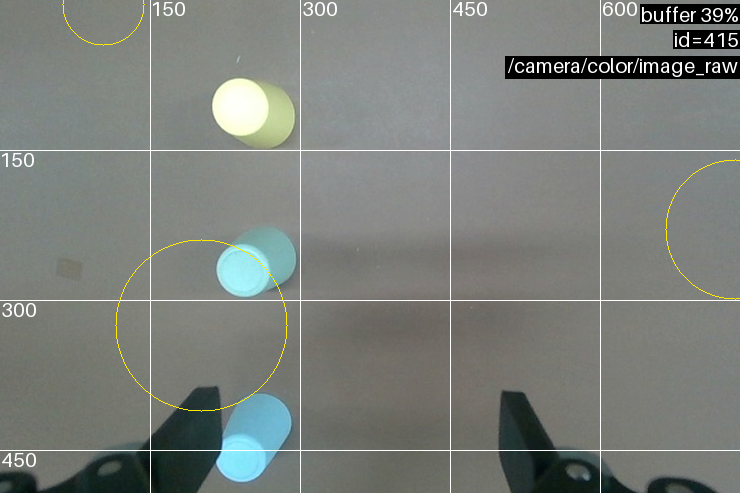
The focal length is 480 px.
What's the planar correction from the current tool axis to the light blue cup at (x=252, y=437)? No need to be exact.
14 cm left, 21 cm down
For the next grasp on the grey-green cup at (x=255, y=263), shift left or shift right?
Left
